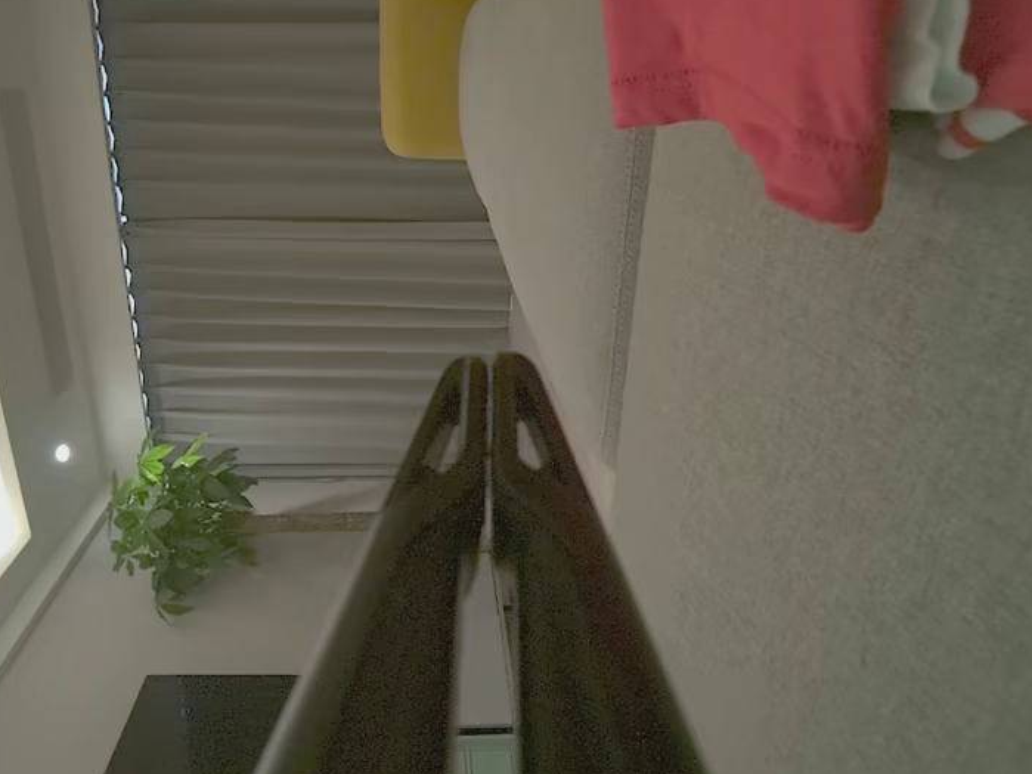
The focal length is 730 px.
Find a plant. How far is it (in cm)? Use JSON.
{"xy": [182, 507], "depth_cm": 335.8}
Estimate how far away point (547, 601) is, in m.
0.07
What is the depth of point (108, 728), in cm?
271.9
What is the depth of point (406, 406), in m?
4.10
